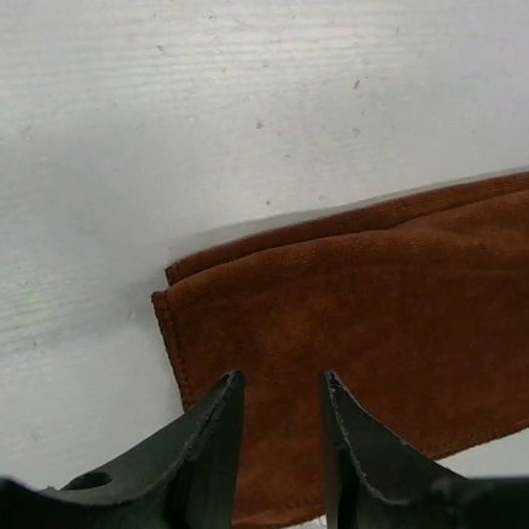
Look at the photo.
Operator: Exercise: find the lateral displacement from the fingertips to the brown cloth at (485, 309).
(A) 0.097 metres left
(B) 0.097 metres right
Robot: (B) 0.097 metres right
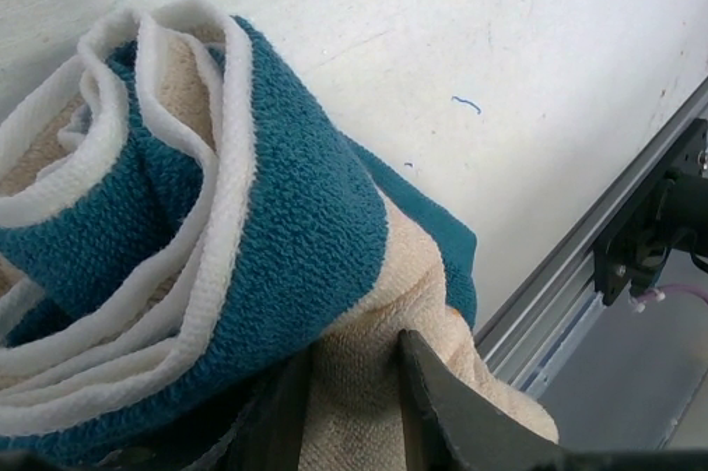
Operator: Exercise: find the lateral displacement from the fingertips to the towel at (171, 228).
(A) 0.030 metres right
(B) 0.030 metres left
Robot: (B) 0.030 metres left
